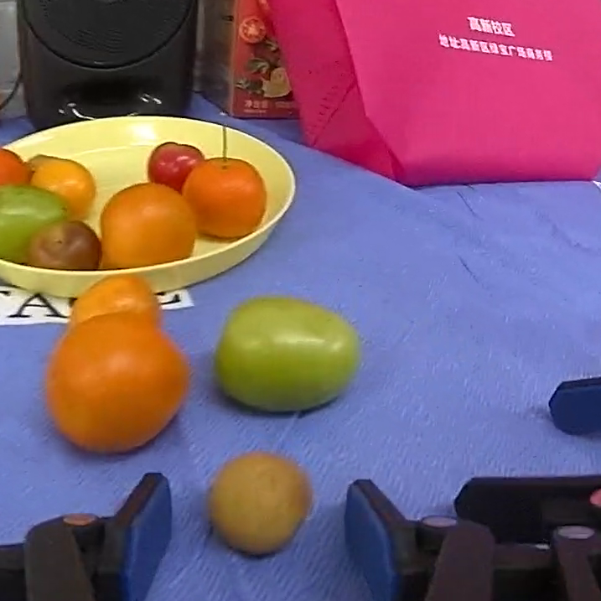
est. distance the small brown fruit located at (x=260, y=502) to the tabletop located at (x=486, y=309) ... 0.168 metres
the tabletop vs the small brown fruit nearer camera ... the small brown fruit
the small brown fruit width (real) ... 0.025 metres
